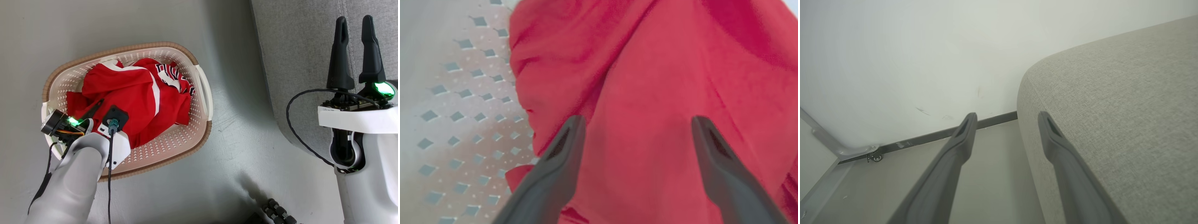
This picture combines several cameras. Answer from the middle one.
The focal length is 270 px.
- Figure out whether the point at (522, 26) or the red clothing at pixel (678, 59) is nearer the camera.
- the red clothing at pixel (678, 59)
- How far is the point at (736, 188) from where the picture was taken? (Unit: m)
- approx. 0.066 metres
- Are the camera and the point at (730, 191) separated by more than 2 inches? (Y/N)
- Y
